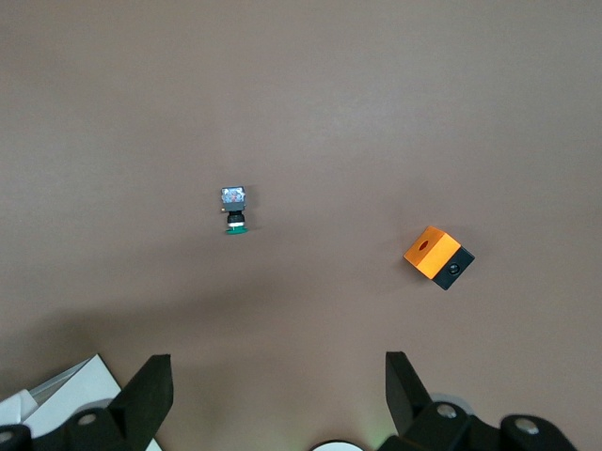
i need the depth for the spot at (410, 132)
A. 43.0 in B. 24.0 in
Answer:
B.
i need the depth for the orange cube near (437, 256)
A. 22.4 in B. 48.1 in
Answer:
A.
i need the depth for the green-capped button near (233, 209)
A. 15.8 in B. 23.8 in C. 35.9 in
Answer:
B.
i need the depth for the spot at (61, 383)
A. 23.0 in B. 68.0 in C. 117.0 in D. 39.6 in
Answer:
A.
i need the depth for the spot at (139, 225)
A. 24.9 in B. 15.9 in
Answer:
A.
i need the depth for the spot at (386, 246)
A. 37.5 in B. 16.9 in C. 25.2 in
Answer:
C.
